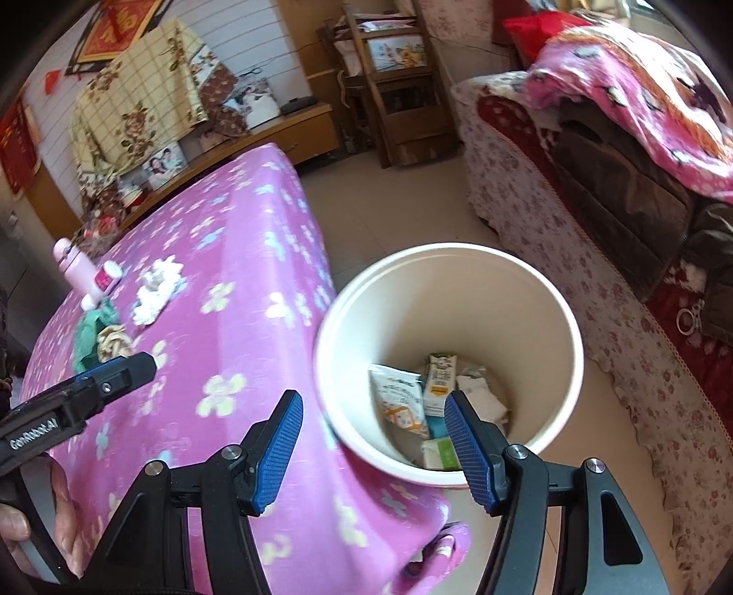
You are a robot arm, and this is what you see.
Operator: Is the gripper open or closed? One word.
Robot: Open
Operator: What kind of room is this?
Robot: a cluttered home living space
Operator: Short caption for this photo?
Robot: Gripper over a bin of discarded packaging
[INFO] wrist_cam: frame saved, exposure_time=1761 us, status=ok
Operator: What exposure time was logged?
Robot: 1761 us
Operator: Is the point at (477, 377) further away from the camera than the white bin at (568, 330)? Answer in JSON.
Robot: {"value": true}
